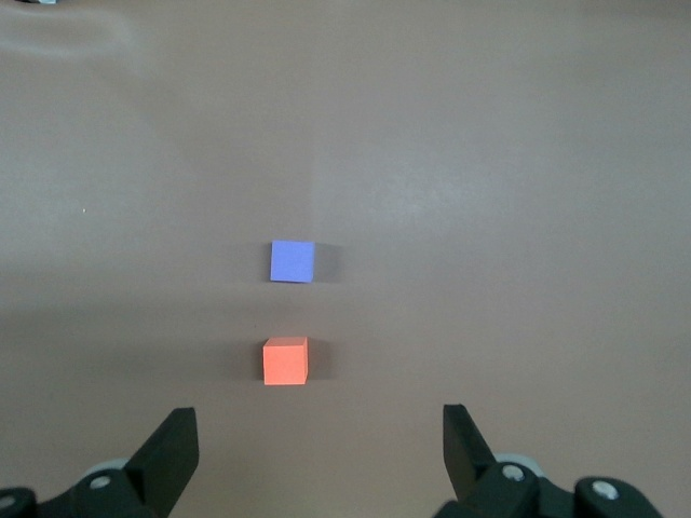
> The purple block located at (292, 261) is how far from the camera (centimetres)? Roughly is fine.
I'd estimate 63 cm.
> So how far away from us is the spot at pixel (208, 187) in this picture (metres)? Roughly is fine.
That's 0.68 m.
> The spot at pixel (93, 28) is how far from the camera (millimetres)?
About 662 mm.
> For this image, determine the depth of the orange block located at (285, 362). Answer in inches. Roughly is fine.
Somewhere near 25 in.
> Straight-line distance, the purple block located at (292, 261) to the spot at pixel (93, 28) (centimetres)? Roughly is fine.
That's roughly 50 cm.
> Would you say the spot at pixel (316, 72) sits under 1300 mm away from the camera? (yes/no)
Yes.
